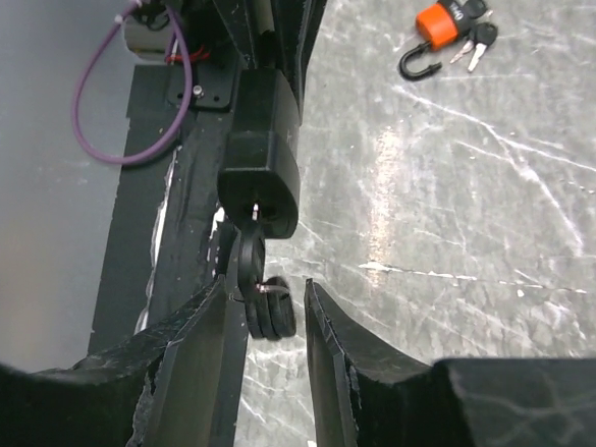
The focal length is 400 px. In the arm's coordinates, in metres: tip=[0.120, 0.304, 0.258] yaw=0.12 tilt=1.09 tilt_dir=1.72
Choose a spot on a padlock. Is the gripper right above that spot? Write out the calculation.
Padlock: pixel (260, 173)
Going straight down, the gripper lands at: (263, 291)
Offset right in the image ≈ 0.000 m
Offset up in the image ≈ 0.037 m
Image right, in the arm's axes = (cos(yaw), sin(yaw)) = (cos(0.12), sin(0.12)) = (0.993, 0.120)
Image up, in the arm's axes = (-sin(yaw), cos(yaw)) = (-0.120, 0.993)
Move = offset right × image right + offset up × image up = 0.000 × (0.993, 0.120) + 0.037 × (-0.120, 0.993) = (-0.004, 0.037) m
New position = tip + move = (0.120, 0.304) + (-0.004, 0.037) = (0.116, 0.341) m
Distance to move = √((-0.004)² + 0.037²) = 0.037 m
Lined up (within 0.02 m)? 0.037 ≥ 0.02, so no
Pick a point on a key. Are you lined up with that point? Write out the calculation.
Key: pixel (486, 33)
Going straight down, the gripper lands at: (263, 291)
Offset right in the image ≈ 0.212 m
Offset up in the image ≈ 0.296 m
Image right, in the arm's axes = (cos(yaw), sin(yaw)) = (cos(0.12), sin(0.12)) = (0.993, 0.120)
Image up, in the arm's axes = (-sin(yaw), cos(yaw)) = (-0.120, 0.993)
Move = offset right × image right + offset up × image up = 0.212 × (0.993, 0.120) + 0.296 × (-0.120, 0.993) = (0.175, 0.319) m
New position = tip + move = (0.120, 0.304) + (0.175, 0.319) = (0.295, 0.623) m
Distance to move = √(0.175² + 0.319²) = 0.364 m
Lined up (within 0.02 m)? 0.364 ≥ 0.02, so no
